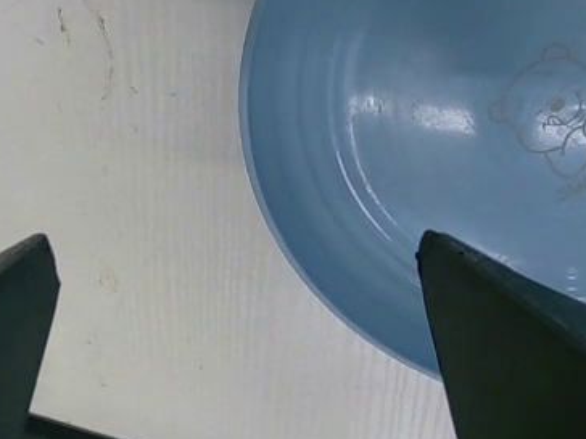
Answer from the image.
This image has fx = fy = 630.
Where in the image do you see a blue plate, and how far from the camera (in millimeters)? [567, 68], 184 millimetres
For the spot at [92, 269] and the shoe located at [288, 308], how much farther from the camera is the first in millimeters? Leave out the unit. not in this picture
